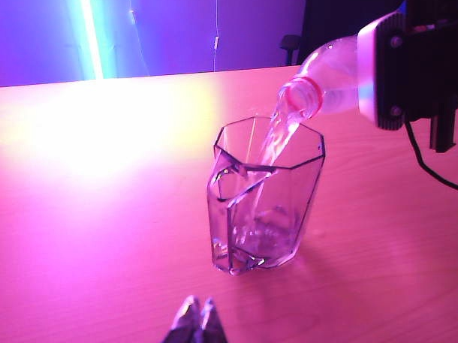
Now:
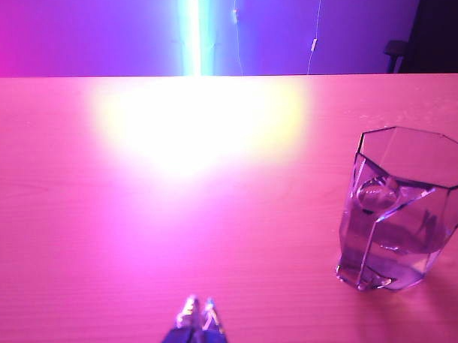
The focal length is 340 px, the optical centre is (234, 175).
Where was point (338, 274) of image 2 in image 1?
[214, 263]
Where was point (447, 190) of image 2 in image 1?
[288, 170]
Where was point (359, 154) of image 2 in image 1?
[216, 146]
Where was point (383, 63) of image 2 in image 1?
[281, 57]
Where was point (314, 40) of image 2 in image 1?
[216, 37]
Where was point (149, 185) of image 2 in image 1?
[24, 202]
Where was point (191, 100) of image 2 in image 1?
[77, 106]
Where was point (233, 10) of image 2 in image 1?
[130, 11]
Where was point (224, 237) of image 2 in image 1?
[107, 246]
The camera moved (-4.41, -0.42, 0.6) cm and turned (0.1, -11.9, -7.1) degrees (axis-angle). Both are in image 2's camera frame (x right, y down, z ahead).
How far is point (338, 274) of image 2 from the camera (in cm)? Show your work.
Match in image 1: (214, 263)
Lens distortion: small
Without the rotation = (214, 263) rotated by (-0.1, 11.9, 7.1) degrees = (274, 265)
Shift in x = 274 − 338 = -64 px
Pixels from centre = 274 − 234 = 40 px
Depth = (focal length × move right − pixels from centre × move ahead) / shift = (340 × (-4.41) − 40 × 0.6) / (-64) = (-1499.4 − 24) / (-64) = -1523.4 / (-64) = 23.8 cm
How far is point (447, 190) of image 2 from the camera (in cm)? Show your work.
Match in image 1: (288, 170)
Lens distortion: small
Without the rotation = (288, 170) rotated by (-0.1, 11.9, 7.1) degrees = (364, 182)
Shift in x = 364 − 447 = -83 px
Pixels from centre = 364 − 234 = 130 px
Depth = (focal length × move right − pixels from centre × move ahead) / shift = (340 × (-4.41) − 130 × 0.6) / (-83) = (-1499.4 − 78) / (-83) = -1577.4 / (-83) = 19.0 cm
